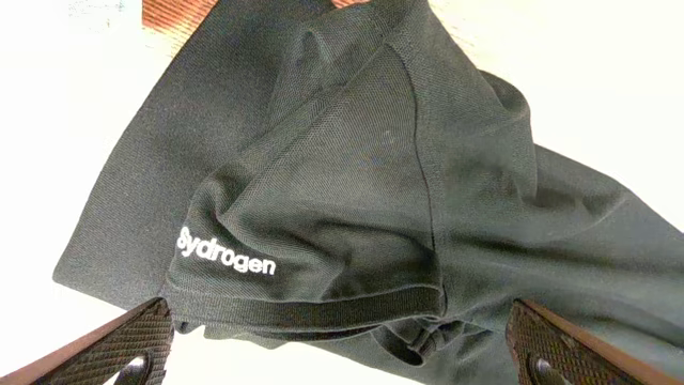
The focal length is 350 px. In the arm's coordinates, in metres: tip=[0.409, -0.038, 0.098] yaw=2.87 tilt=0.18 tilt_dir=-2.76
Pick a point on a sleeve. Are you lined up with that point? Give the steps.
Sleeve: pixel (320, 214)
Going straight down, the gripper lands at: (314, 194)
Error right in the image ≈ 0.003 m
Error up in the image ≈ -0.013 m
Image right, in the arm's axes = (cos(yaw), sin(yaw)) = (cos(2.87), sin(2.87)) = (-0.963, 0.268)
Image up, in the arm's axes = (-sin(yaw), cos(yaw)) = (-0.268, -0.963)
Move = error right * image right + error up * image up = 0.003 * (-0.963, 0.268) + (-0.013) * (-0.268, -0.963) = (0.001, 0.013) m
New position = tip + move = (0.409, -0.038) + (0.001, 0.013) = (0.410, -0.025) m
Distance to move = sqrt(0.001^2 + 0.013^2) = 0.013 m
Lined up (within 0.02 m)? 0.013 < 0.02, so yes
